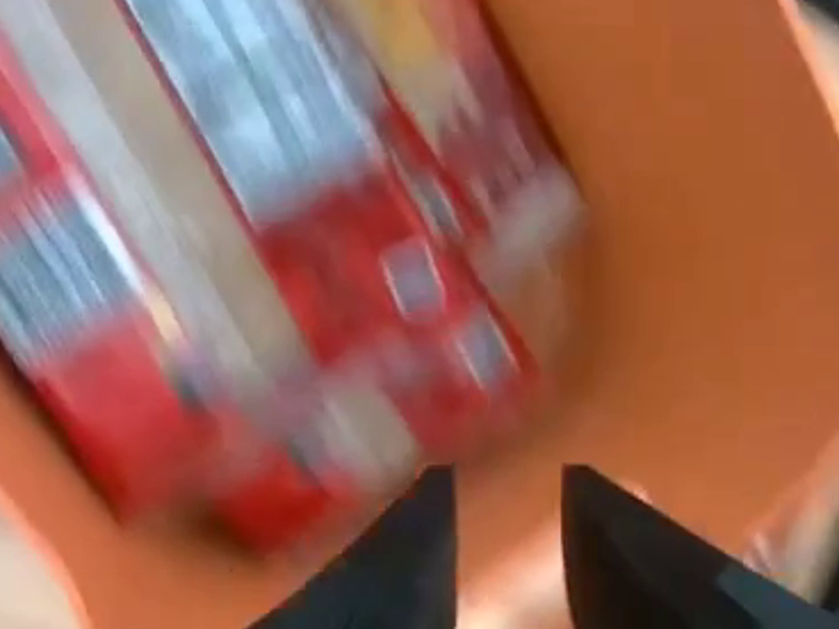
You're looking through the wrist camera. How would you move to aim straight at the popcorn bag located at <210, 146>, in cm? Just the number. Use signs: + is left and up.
[+7.5, +4.1]
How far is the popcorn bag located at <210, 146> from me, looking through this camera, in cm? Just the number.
20.2
